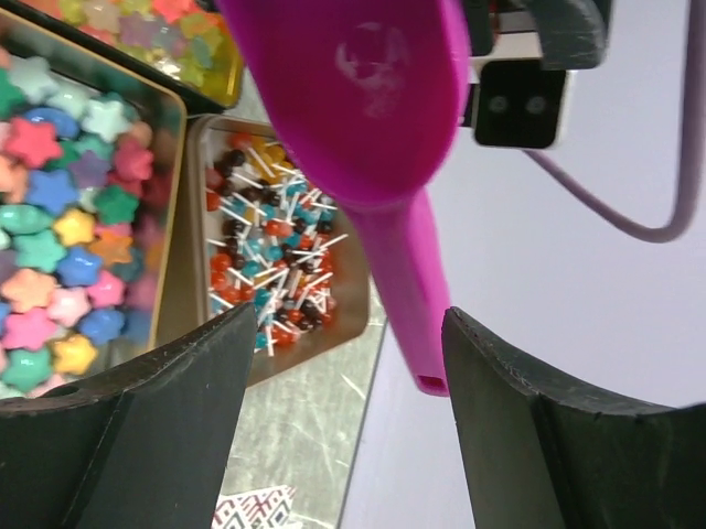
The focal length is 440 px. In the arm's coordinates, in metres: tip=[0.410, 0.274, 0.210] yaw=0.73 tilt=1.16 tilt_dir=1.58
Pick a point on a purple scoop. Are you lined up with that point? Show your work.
Purple scoop: pixel (361, 79)
Spot straight below the gripper: (93, 275)
Error right in the image ≈ -0.021 m, ignoring height (the point only appears right of the landing spot because of the viewpoint)
Error up in the image ≈ 0.070 m
Image right, in the arm's axes = (cos(yaw), sin(yaw)) = (cos(0.73), sin(0.73)) = (0.745, 0.667)
Image up, in the arm's axes = (-sin(yaw), cos(yaw)) = (-0.667, 0.745)
Move = error right × image right + error up × image up = -0.021 × (0.745, 0.667) + 0.070 × (-0.667, 0.745) = (-0.062, 0.038) m
Target = tip + move = (0.410, 0.274) + (-0.062, 0.038) = (0.348, 0.312) m
Length of the move = √((-0.062)² + 0.038²) = 0.073 m
Lined up (within 0.02 m)? 0.073 ≥ 0.02, so no
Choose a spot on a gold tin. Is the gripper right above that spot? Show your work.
Gold tin: pixel (184, 302)
Spot straight below the gripper: (93, 275)
Error right in the image ≈ 0.045 m
Error up in the image ≈ -0.022 m
Image right, in the arm's axes = (cos(yaw), sin(yaw)) = (cos(0.73), sin(0.73)) = (0.745, 0.667)
Image up, in the arm's axes = (-sin(yaw), cos(yaw)) = (-0.667, 0.745)
Move = error right × image right + error up × image up = 0.045 × (0.745, 0.667) + (-0.022) × (-0.667, 0.745) = (0.048, 0.014) m
Target = tip + move = (0.410, 0.274) + (0.048, 0.014) = (0.458, 0.288) m
Length of the move = √(0.048² + 0.014²) = 0.050 m
Lined up (within 0.02 m)? 0.050 ≥ 0.02, so no
